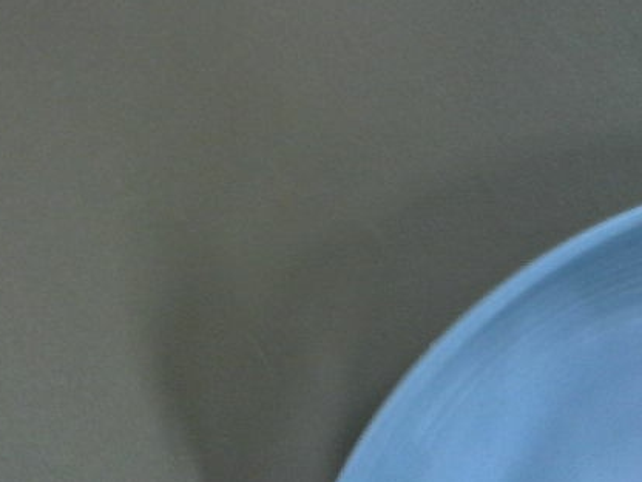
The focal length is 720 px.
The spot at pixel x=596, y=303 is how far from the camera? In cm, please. 15.1 cm
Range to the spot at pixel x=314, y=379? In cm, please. 15.6 cm
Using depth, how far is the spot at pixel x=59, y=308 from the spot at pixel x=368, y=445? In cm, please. 7.0 cm
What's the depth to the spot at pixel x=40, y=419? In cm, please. 14.9 cm
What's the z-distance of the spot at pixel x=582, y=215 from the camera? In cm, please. 15.9 cm
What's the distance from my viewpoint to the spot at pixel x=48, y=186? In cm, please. 14.2 cm
